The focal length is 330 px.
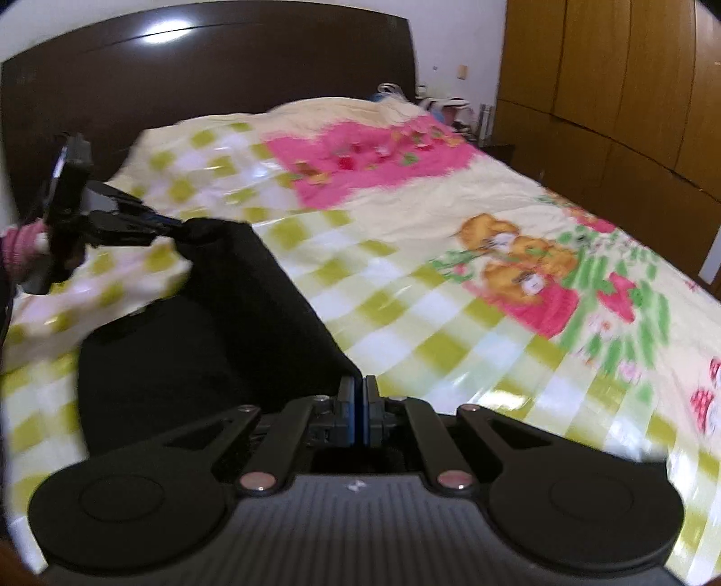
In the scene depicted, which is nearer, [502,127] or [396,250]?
[396,250]

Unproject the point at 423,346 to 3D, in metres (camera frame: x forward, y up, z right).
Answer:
(0.424, -0.057, 0.089)

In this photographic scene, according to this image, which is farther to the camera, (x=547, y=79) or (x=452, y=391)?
(x=547, y=79)

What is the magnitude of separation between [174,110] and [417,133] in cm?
78.8

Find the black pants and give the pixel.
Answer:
(216, 333)

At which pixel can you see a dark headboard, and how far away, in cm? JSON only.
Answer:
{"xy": [203, 67], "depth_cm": 73.7}

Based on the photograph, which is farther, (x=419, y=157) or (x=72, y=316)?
(x=419, y=157)

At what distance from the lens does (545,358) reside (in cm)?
40.3

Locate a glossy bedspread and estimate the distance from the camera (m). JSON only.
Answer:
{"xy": [450, 270], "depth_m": 0.561}

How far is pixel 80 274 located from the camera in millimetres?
506

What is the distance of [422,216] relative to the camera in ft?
2.406

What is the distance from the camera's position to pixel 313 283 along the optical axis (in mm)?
518

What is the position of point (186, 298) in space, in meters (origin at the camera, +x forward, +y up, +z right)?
(0.462, 0.007, -0.253)

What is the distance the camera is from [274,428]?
0.250 ft

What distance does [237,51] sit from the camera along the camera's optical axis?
775 mm

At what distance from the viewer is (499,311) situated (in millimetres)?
476

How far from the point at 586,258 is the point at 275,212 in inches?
26.99

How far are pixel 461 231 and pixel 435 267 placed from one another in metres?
0.176

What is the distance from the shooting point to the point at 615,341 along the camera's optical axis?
1.349 ft

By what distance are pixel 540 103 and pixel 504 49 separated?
466 mm
